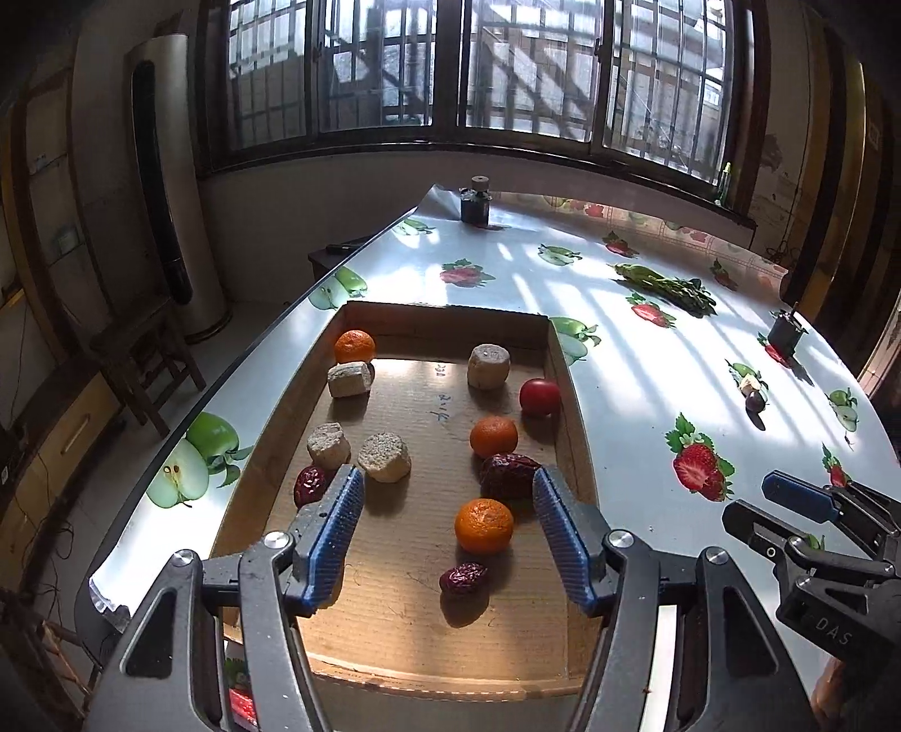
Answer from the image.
1. Going by the photo, to move the red tomato near (x=539, y=394) to where the pale cut chunk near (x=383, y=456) is, would you go right or left?
left
2. Starting from the red tomato near (x=539, y=394), which way in the image do you go to reach the orange near (x=483, y=527): up or down?
down
3. So the gripper opens to 0.5 inches. Is the red tomato near (x=539, y=394) narrow enough for it?
No.
4. Along the camera's depth axis, is the orange near (x=483, y=527) closer or farther than the red tomato near (x=539, y=394)?
closer
5. In the wrist camera's frame, what's the left/right, up/down and forward/back translation from the orange near (x=483, y=527) to the small red date near (x=505, y=476)? Use inches.
right 0.6; up 0.8; forward 1.2
